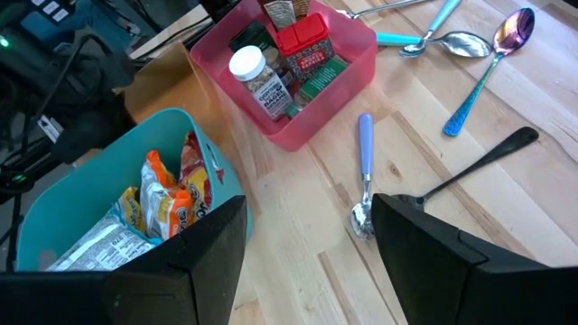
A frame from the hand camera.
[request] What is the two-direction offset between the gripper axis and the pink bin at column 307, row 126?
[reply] right 15 millimetres, down 36 millimetres
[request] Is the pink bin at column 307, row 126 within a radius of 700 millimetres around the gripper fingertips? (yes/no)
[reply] yes
